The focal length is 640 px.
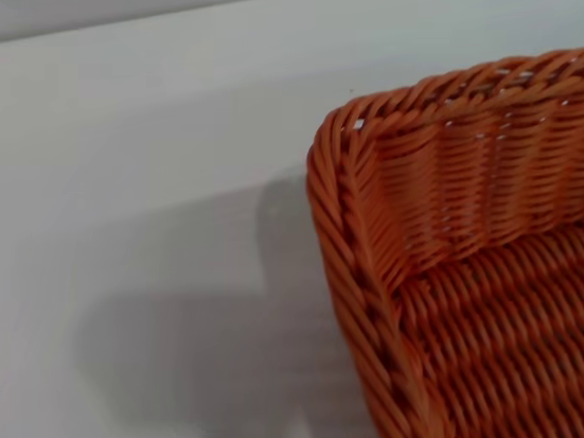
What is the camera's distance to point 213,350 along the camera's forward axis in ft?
0.92

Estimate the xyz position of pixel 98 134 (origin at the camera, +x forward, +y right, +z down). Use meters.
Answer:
(0.336, -0.101, -0.044)

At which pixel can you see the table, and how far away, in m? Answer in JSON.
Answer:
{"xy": [208, 322], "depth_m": 0.288}

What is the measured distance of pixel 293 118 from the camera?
13.75 inches

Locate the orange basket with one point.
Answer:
(450, 270)

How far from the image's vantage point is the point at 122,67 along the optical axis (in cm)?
35.5

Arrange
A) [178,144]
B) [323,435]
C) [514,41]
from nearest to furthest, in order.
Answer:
1. [323,435]
2. [178,144]
3. [514,41]

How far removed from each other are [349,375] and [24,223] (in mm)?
167

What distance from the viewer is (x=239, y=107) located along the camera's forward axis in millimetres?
350

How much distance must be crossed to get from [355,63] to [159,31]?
0.372 feet

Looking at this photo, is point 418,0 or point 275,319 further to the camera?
point 418,0

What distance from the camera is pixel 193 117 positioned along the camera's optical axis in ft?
1.13

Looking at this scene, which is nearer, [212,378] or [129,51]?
[212,378]

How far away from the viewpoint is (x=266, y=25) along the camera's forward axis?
380mm

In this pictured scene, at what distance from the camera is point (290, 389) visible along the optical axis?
275 millimetres

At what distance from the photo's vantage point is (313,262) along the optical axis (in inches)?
12.11

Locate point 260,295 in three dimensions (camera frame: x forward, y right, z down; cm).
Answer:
(29.7, -1.5, 3.5)

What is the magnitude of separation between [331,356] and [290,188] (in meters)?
0.09

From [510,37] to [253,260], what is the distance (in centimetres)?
21.4
